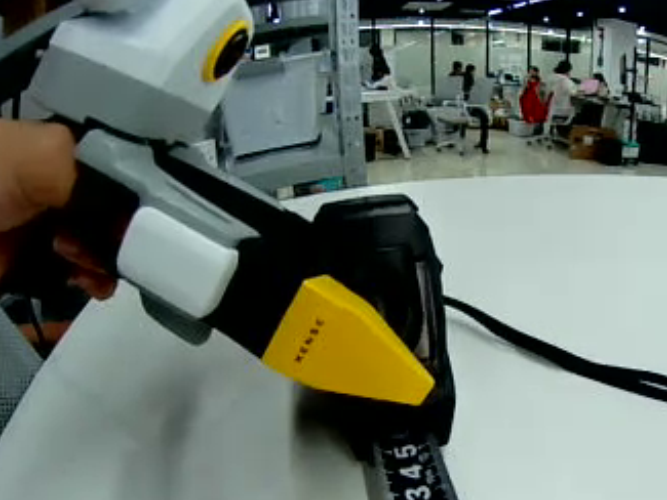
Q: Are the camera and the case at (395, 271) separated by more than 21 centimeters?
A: No
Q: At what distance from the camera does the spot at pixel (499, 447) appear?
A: Close to 14.5 centimeters.
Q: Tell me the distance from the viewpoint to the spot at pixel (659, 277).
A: It's 24.6 centimeters away.
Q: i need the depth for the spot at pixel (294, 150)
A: Maybe 116.8 centimeters.
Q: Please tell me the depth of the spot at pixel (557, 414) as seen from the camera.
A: Around 15.3 centimeters.
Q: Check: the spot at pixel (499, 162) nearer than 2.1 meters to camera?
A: No
